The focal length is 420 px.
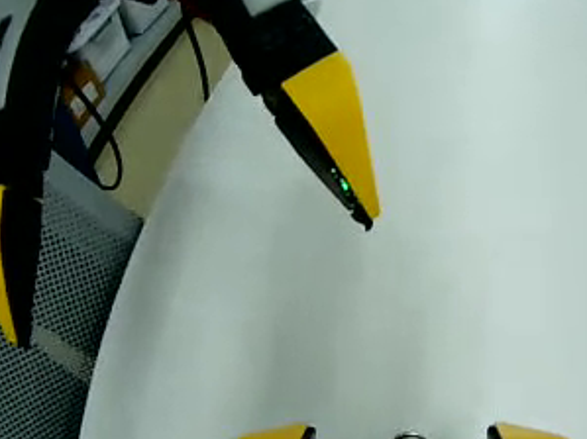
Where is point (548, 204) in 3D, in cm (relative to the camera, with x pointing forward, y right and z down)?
(21.3, 15.0, -1.0)

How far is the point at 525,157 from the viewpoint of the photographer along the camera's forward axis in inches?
9.18

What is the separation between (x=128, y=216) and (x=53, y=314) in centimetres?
8.8

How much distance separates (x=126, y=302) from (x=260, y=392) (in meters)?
0.108

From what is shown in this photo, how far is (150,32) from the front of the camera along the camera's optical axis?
5.450ft

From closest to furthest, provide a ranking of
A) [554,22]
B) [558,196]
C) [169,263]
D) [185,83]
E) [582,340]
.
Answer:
1. [582,340]
2. [558,196]
3. [169,263]
4. [554,22]
5. [185,83]

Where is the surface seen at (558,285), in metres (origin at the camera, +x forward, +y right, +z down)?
(0.188, 0.141, 0.036)

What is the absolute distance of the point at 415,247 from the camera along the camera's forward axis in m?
0.220

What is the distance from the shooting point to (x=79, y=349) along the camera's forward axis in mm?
257

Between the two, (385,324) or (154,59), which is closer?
(385,324)

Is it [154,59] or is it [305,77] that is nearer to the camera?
[305,77]

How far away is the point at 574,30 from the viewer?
0.291 meters

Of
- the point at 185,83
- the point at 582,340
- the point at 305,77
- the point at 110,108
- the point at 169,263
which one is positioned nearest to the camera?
the point at 305,77

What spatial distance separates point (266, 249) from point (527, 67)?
24.3 centimetres

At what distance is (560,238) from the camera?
0.200 metres

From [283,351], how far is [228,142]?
15.7 centimetres

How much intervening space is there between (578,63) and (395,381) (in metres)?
0.293

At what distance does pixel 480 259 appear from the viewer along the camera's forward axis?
0.679 ft

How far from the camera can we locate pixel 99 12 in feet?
4.522

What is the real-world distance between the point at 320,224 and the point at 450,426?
0.436ft

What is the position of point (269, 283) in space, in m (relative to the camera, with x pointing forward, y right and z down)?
(0.231, -0.014, 0.035)

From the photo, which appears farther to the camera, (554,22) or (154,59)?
(154,59)

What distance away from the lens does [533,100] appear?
0.256 m
